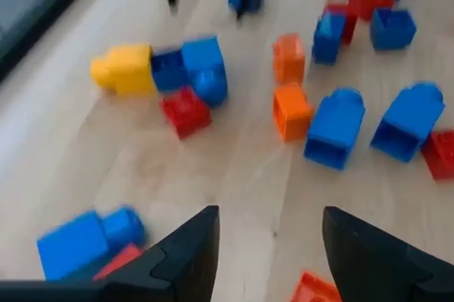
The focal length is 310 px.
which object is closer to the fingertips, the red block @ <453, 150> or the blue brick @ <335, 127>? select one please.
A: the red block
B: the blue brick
B

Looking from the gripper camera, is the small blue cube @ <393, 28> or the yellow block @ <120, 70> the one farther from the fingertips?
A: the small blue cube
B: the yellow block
A

